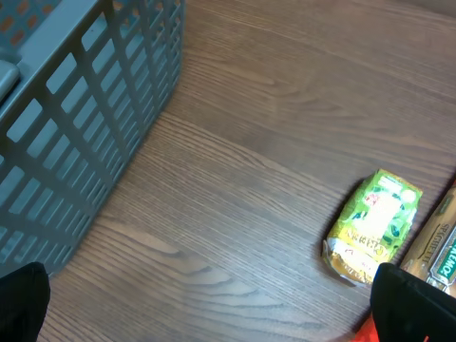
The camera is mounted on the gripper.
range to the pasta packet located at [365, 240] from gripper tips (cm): 31
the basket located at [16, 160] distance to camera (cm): 19
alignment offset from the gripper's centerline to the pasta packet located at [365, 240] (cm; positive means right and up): 18, -15
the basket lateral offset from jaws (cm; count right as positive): -12
